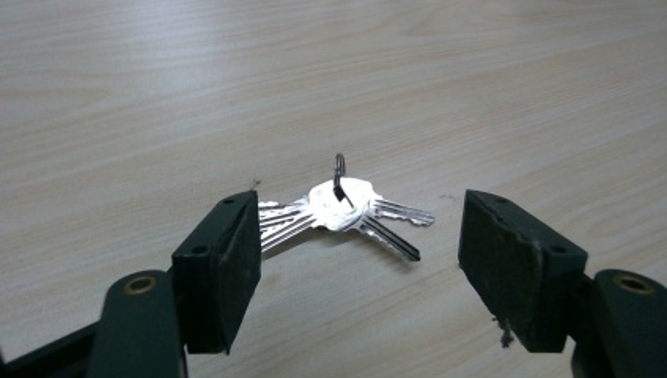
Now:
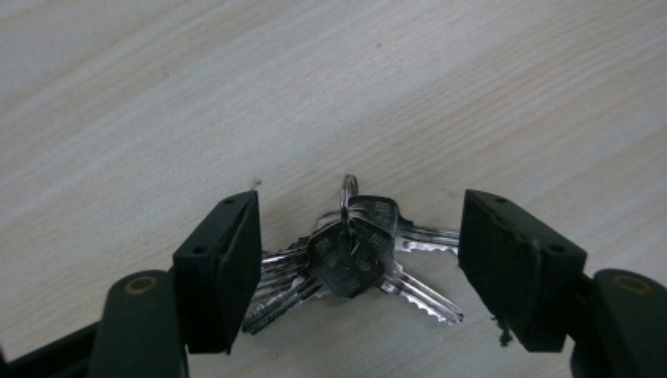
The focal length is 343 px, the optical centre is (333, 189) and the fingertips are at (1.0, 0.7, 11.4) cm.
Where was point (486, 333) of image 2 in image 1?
[446, 282]
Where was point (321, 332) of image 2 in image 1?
[310, 267]
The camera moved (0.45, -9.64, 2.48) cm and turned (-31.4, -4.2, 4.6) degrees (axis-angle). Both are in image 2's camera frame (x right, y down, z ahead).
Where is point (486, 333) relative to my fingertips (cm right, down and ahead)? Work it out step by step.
Same point in image 1: (446, 282)
Lens distortion: small
Corrected for the turn = (446, 282) rotated by (31.4, 4.2, -4.6) degrees = (476, 78)
Disparity in y = 78 - 333 = -255 px
Pixels from centre = 78 - 189 = -111 px
Depth = (focal length · move down - pixels from centre · move ahead) / disparity = (343 · (-9.64) - (-111) · 2.48) / (-255) = (-3306.52 - (-275.28)) / (-255) = -3031.24 / (-255) = 11.9 cm
Right of the camera = (x - centre x) · depth / focal length = (486 - 333) · 11.9 / 343 = 5.3 cm
Down from the camera = (y - centre y) · depth / focal length = (333 - 189) · 11.9 / 343 = 5.0 cm
From the fingertips = (right, down, depth) - fingertips = (5.3, 5.0, 11.9) - (1.0, 0.7, 11.4) = (4.3, 4.3, 0.5) cm
If I closed now, would that point be between the fingertips? no
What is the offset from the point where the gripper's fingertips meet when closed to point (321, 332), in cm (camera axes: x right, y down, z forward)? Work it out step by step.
Same point in image 1: (310, 267)
Lens distortion: small
Corrected for the turn = (310, 267) rotated by (31.4, 4.2, -4.6) degrees = (334, 74)
Disparity in y = 74 - 332 = -258 px
Pixels from centre = 74 - 189 = -115 px
Depth = (focal length · move down - pixels from centre · move ahead) / disparity = (343 · (-9.64) - (-115) · 2.48) / (-258) = (-3306.52 - (-285.2)) / (-258) = -3021.32 / (-258) = 11.7 cm
Right of the camera = (x - centre x) · depth / focal length = (321 - 333) · 11.7 / 343 = -0.4 cm
Down from the camera = (y - centre y) · depth / focal length = (332 - 189) · 11.7 / 343 = 4.9 cm
From the fingertips = (right, down, depth) - fingertips = (-0.4, 4.9, 11.7) - (1.0, 0.7, 11.4) = (-1.4, 4.2, 0.3) cm
If I closed now, would that point be between the fingertips? no
